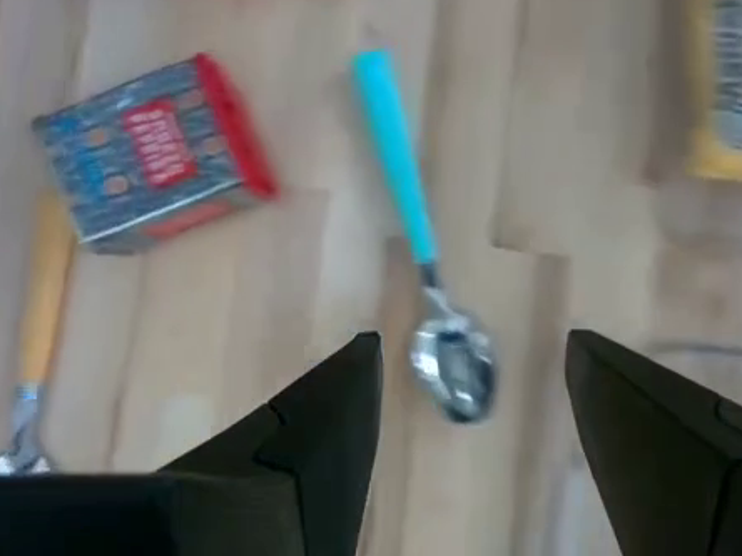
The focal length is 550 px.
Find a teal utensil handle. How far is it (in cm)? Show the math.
Position in the image: (373, 65)
Endpoints: (369, 53), (422, 265)
Size in the image = sqrt((422 - 369)^2 + (265 - 53)^2) = 219 px
Physical size: about 11.0 cm
Distance = focal length * physical size / size in the image = 550 * 11.0 / 219 = 27.6 cm
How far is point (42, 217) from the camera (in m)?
0.28
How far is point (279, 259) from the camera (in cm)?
28.2
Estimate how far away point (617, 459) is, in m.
0.09
